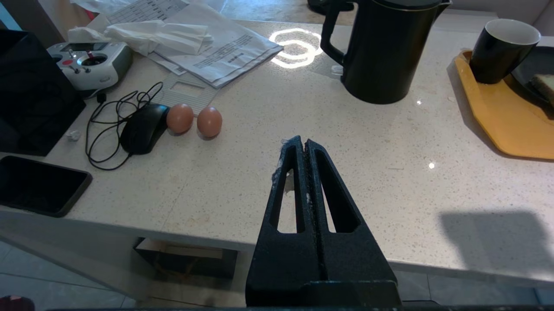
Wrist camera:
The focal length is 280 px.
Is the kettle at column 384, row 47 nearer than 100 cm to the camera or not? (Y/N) Y
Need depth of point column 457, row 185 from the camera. Around 43.7 cm
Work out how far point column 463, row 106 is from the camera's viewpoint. Around 54.2 cm
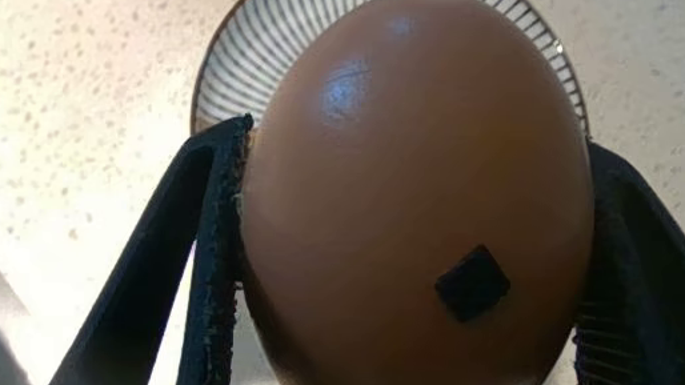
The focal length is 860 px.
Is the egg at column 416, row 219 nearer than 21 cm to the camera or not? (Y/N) Y
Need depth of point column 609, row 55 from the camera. Around 43.6 cm
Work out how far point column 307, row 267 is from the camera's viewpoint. Around 10.2 cm
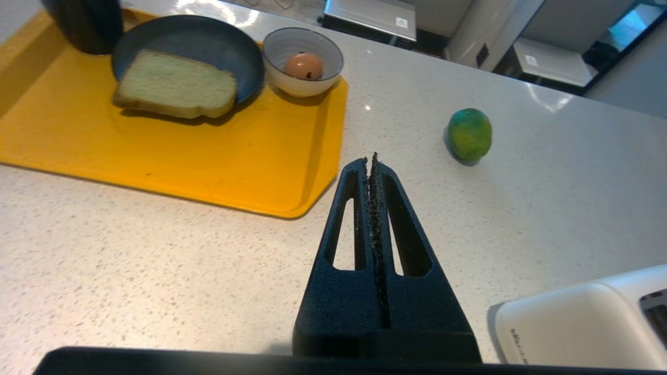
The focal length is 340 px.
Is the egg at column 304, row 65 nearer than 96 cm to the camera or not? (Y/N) Y
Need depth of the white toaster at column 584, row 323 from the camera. Around 27.2 cm
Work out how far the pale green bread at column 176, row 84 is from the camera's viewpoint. Around 42.4 cm
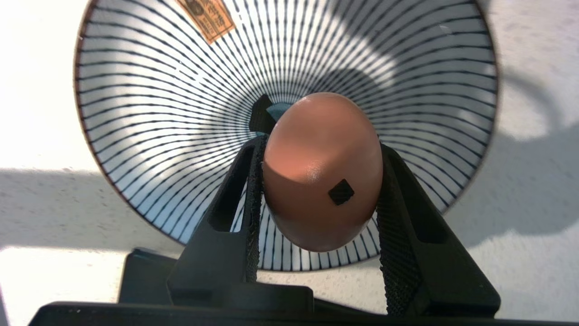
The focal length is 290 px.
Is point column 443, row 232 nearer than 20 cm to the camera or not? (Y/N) Y
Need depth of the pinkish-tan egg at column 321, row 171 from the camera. Around 9.4 cm
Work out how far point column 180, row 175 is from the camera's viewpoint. Around 17.5 cm
